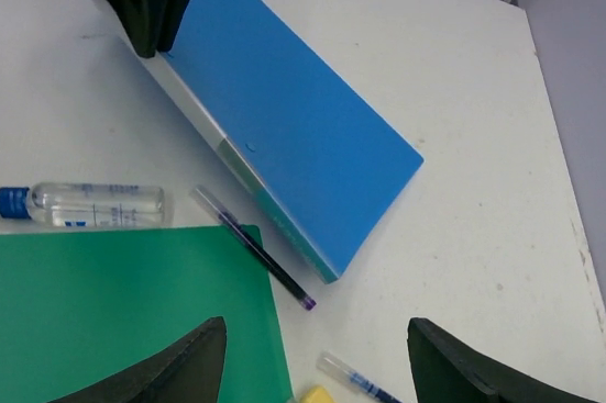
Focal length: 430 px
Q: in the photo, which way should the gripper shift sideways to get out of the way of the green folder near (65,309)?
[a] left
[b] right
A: [b] right
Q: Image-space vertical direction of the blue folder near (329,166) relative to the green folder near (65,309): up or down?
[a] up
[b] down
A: [a] up
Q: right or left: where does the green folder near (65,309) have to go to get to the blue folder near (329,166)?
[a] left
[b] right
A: [b] right
